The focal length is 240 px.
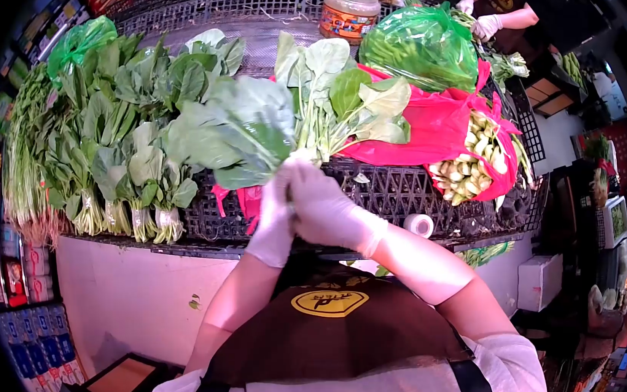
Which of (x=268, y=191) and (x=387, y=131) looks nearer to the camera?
(x=268, y=191)

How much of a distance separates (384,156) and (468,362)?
44.6 cm

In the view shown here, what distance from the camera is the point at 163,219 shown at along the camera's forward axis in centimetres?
43.0

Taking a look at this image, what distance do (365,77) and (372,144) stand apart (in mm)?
163

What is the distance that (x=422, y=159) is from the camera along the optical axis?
18.16 inches

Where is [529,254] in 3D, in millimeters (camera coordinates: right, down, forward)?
(2032, 560, 1450)

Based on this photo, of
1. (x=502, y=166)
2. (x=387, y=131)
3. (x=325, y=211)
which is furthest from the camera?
(x=387, y=131)

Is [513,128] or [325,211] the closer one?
[325,211]

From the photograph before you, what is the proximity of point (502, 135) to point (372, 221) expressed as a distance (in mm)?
399

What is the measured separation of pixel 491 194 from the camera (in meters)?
0.443

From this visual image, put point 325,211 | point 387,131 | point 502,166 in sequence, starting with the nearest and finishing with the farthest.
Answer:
point 325,211 → point 502,166 → point 387,131

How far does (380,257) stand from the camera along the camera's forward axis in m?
0.266

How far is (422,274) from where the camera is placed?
0.257 m

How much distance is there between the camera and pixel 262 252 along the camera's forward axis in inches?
12.72

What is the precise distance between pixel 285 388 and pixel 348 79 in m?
0.508

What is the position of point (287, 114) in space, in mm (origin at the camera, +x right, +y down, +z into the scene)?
(-42, -128, 353)

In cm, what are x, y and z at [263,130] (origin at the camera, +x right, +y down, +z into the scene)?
(-7.4, -9.4, 32.5)

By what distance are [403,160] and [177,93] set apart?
1.628 ft

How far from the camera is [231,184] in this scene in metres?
0.329

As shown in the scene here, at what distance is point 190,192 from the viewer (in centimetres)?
41.5

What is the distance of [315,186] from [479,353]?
0.933ft

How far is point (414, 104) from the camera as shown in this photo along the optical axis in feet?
1.585
